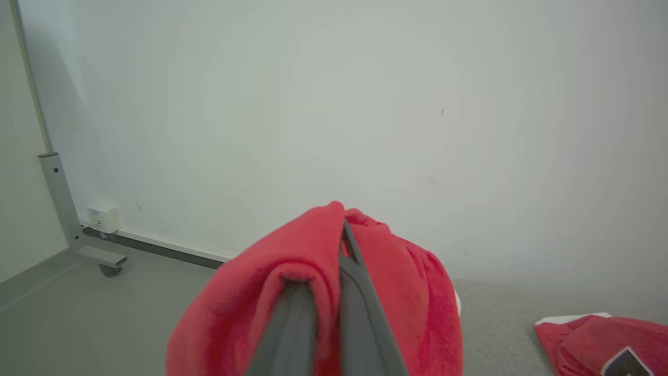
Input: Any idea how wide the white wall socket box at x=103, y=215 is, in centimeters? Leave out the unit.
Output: 9.8
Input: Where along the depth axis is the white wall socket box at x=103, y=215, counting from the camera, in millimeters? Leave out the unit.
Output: 852
